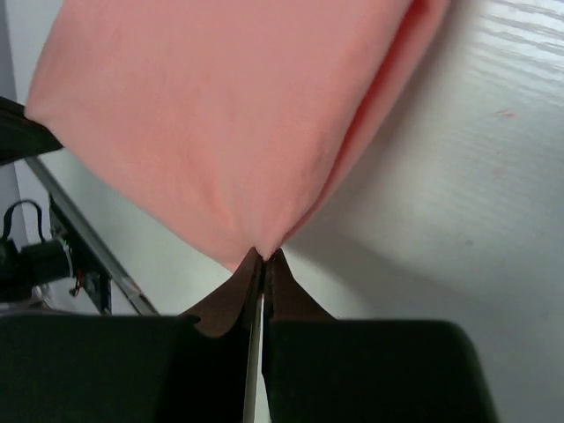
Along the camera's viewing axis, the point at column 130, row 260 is 401 millimetres out.
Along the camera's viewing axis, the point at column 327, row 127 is 139 millimetres out.
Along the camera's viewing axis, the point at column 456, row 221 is 147 millimetres out.
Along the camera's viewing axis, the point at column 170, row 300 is 351 millimetres out.
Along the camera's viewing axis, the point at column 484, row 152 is 134 millimetres out.
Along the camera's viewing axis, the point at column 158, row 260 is 351 millimetres out.
